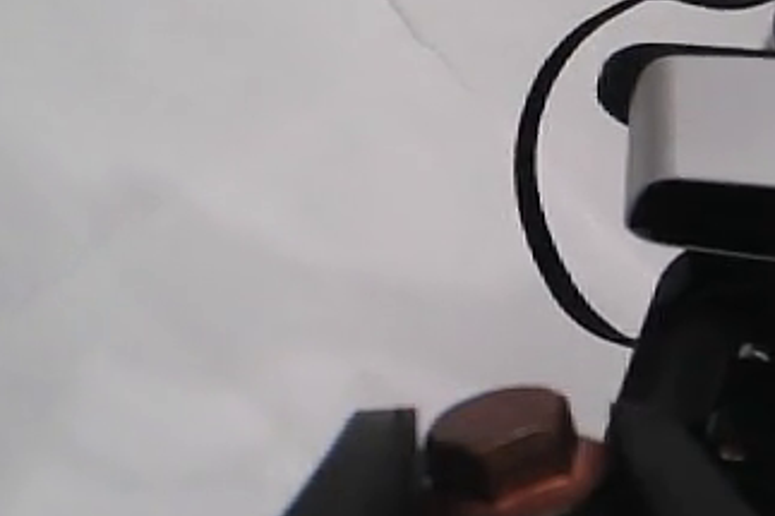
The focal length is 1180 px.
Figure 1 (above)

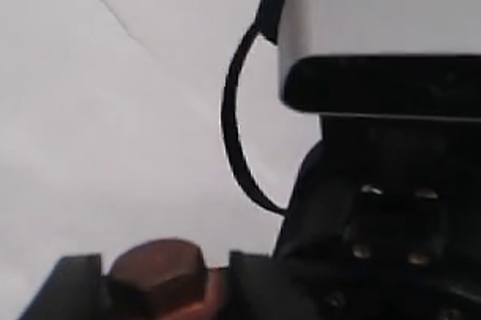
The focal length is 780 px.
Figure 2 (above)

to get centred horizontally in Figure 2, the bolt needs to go right.
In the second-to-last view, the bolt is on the right.
